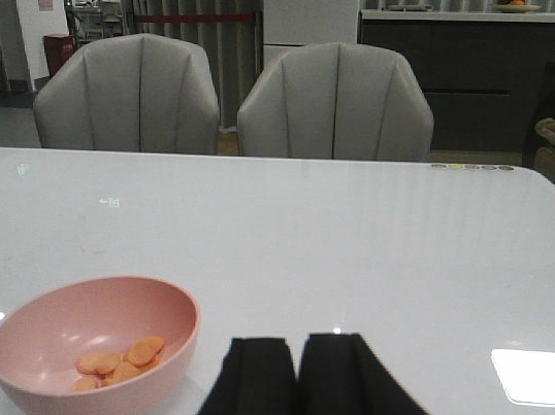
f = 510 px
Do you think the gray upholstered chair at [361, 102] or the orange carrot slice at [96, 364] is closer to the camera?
The orange carrot slice.
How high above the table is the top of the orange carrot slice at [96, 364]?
Approximately 2.3 cm.
